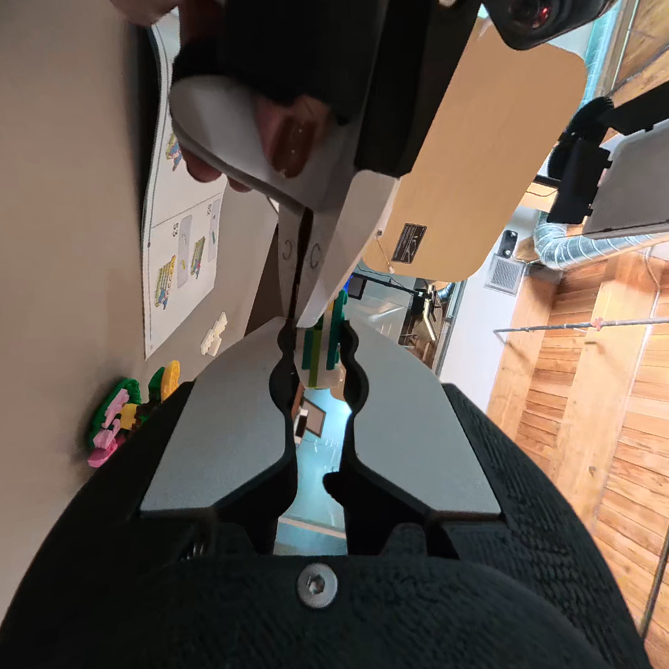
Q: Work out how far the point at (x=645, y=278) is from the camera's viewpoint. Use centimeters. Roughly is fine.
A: 297
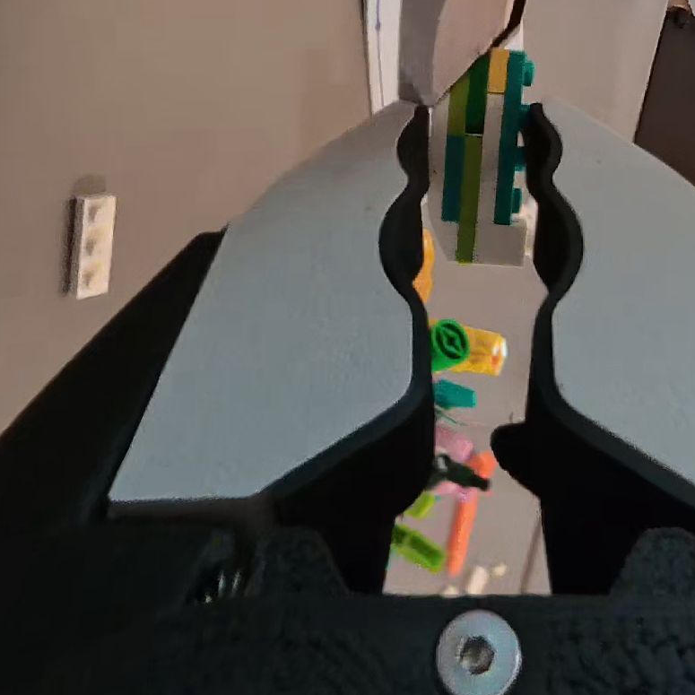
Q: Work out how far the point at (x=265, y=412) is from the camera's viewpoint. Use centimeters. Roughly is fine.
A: 8
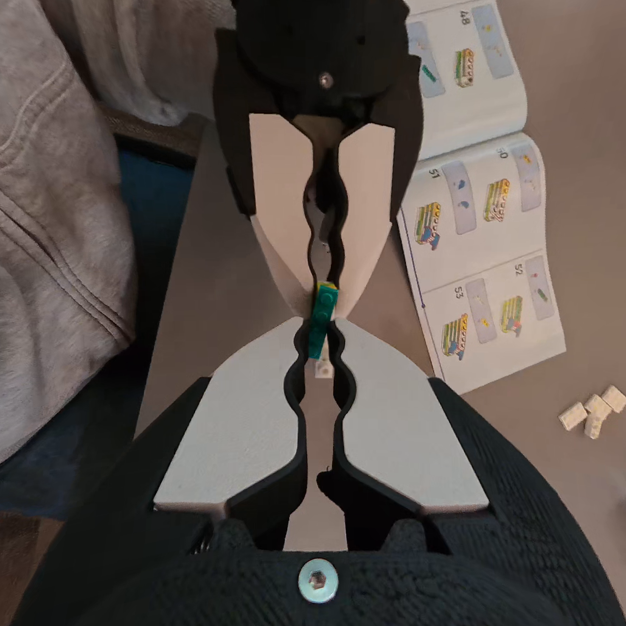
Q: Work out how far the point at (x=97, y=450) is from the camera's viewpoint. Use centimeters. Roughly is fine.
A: 36
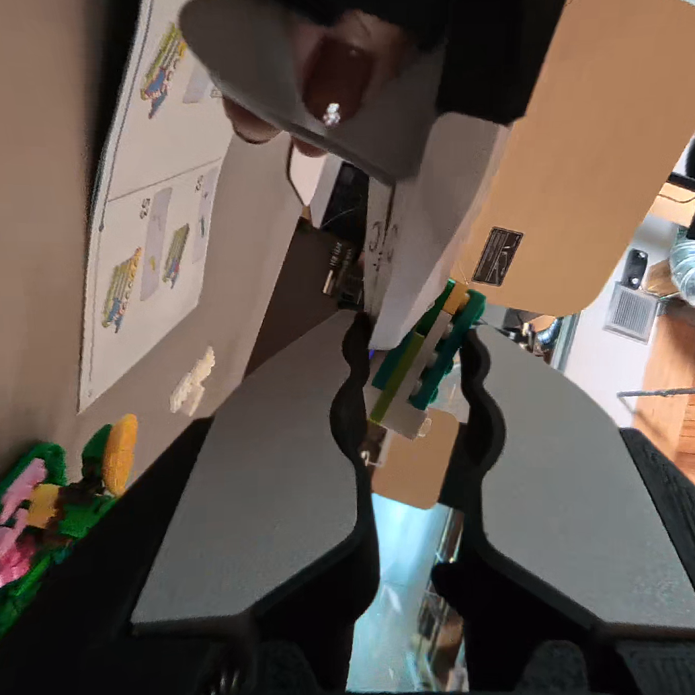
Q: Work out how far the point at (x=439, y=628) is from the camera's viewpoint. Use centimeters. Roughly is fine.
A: 398
